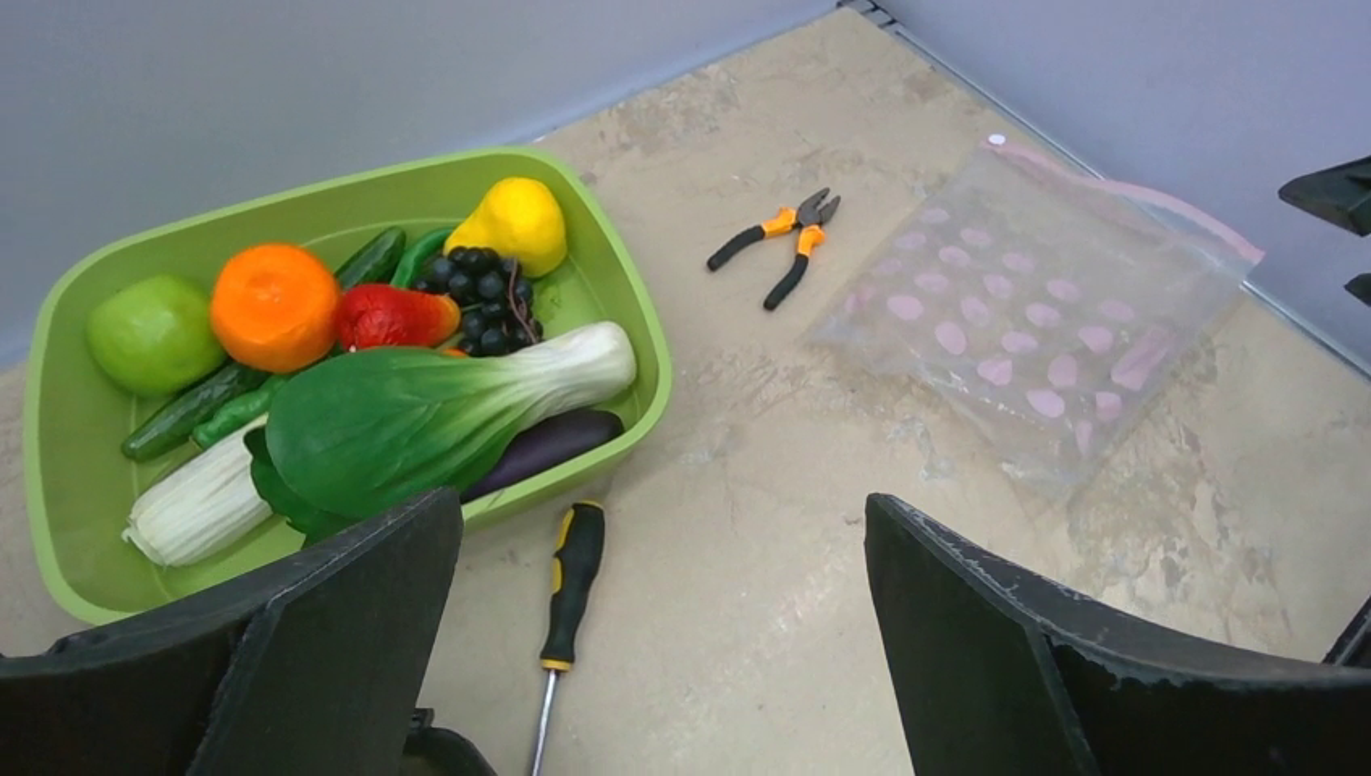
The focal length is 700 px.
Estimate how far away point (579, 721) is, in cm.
40.5
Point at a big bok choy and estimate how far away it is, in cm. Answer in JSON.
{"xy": [396, 421], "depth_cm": 35.5}
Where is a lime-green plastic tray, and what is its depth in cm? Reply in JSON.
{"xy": [83, 484], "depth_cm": 39.8}
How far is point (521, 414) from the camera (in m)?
0.416
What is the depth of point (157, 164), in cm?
48.1
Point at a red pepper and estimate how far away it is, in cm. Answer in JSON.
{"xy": [387, 316], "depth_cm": 43.4}
